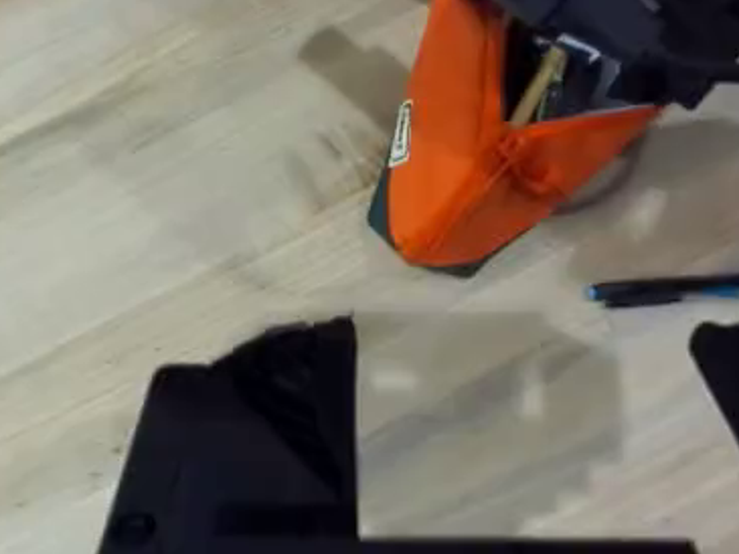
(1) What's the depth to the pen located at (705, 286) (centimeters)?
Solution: 45.3 centimeters
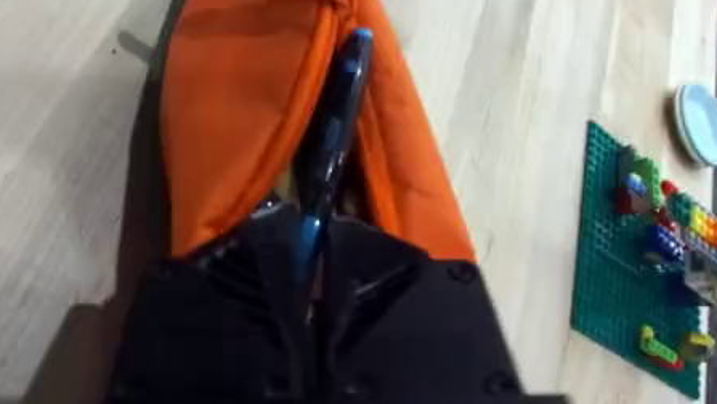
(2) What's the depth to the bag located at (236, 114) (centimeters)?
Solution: 20.2 centimeters
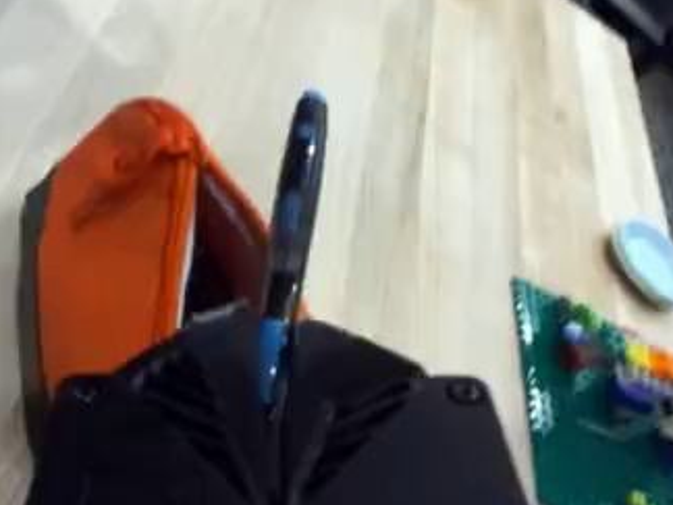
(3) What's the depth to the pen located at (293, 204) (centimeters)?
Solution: 19.5 centimeters
